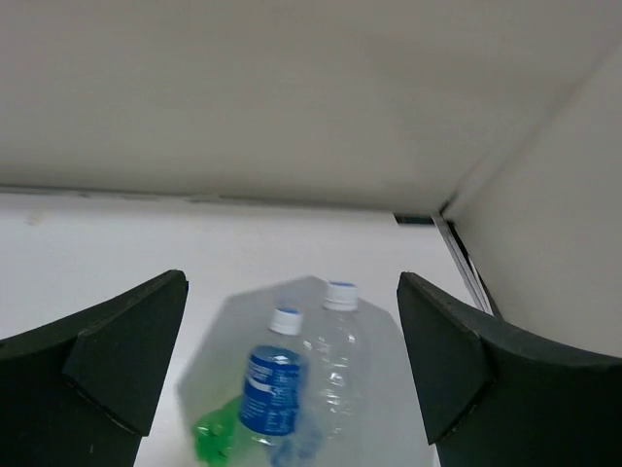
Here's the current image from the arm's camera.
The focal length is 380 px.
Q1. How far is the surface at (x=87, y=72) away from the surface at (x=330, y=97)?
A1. 36.2 centimetres

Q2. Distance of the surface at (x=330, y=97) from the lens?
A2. It's roughly 63.5 centimetres from the lens.

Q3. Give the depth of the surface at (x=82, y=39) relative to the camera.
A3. Estimated at 48.8 centimetres.

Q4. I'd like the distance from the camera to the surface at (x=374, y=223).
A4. 85.8 centimetres from the camera.

